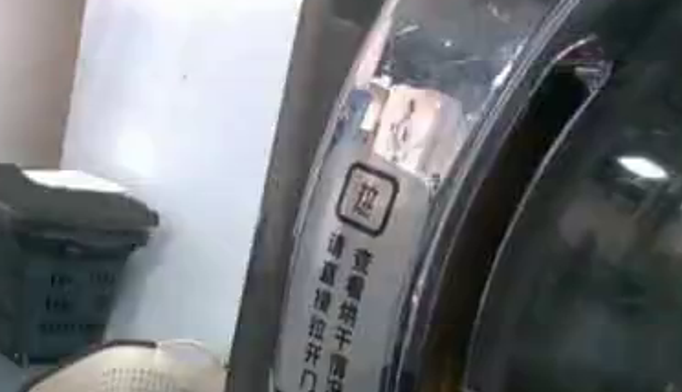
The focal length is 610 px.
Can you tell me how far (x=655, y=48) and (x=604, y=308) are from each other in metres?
0.094

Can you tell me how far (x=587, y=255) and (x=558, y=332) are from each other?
0.100ft

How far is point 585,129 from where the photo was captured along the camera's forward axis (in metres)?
0.226

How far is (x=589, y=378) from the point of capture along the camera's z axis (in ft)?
0.754

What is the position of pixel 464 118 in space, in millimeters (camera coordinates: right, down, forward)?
(46, -28, 236)

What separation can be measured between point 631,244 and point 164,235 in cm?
125.1

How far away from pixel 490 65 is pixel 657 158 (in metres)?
0.068

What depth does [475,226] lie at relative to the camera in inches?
8.90

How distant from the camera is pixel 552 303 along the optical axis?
0.752 ft

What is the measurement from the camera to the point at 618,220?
0.228m

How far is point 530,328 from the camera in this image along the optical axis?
9.02 inches

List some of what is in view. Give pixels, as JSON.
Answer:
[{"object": "chrome ring", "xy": [376, 171]}, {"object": "label", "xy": [349, 290]}]

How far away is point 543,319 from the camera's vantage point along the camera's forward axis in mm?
229

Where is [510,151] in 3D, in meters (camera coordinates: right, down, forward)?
(0.062, -0.016, 0.232)

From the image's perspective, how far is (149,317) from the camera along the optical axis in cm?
137.3
